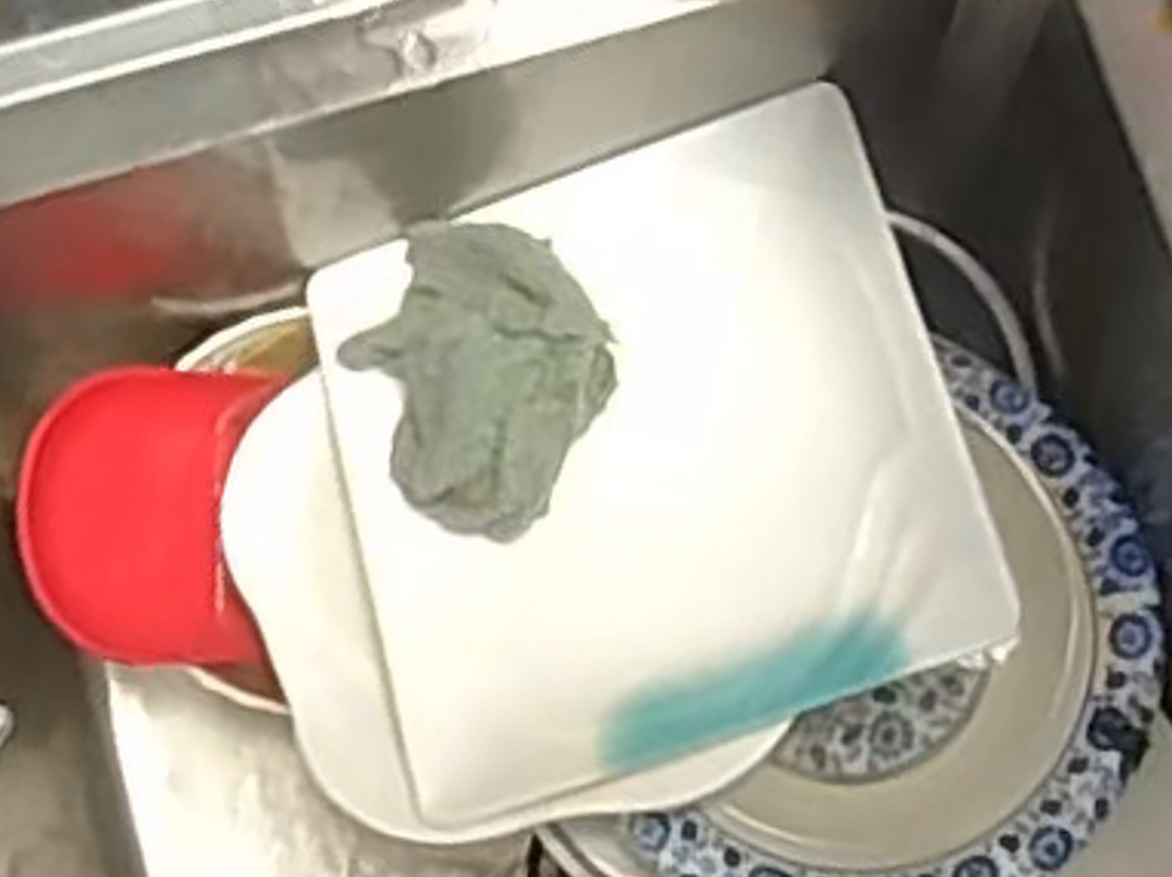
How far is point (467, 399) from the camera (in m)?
0.608
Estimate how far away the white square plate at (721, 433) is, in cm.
61.8
